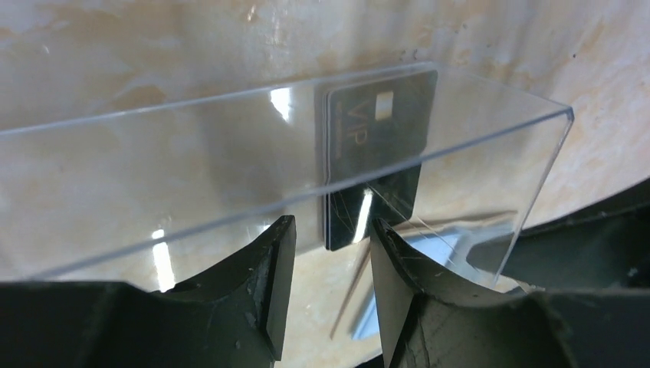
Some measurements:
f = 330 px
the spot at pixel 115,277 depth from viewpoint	0.13 m
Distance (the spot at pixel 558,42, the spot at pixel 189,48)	0.19 m
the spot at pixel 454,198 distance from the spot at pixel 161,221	0.17 m
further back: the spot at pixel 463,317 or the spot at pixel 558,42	the spot at pixel 558,42
